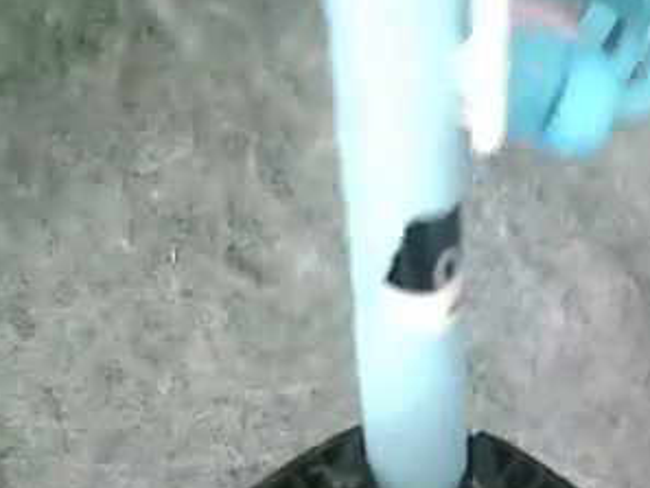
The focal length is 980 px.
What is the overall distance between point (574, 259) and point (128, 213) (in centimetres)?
9.5

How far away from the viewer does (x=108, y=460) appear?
0.241 metres

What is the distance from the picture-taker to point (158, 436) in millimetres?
237

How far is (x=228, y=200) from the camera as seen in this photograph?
215 millimetres

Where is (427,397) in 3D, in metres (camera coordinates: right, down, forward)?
(0.012, 0.018, 0.115)

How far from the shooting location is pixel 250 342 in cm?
22.5

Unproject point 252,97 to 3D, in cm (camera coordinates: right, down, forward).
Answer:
(-1.4, -2.9, 20.7)

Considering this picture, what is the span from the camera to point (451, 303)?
109mm

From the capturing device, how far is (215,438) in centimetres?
23.4

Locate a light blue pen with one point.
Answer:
(397,200)

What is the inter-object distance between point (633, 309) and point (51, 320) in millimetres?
128

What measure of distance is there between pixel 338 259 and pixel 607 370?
0.065 metres

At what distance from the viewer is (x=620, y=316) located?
208 millimetres

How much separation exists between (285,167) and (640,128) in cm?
7.3

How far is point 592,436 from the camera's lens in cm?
21.9

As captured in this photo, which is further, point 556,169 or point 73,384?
point 73,384
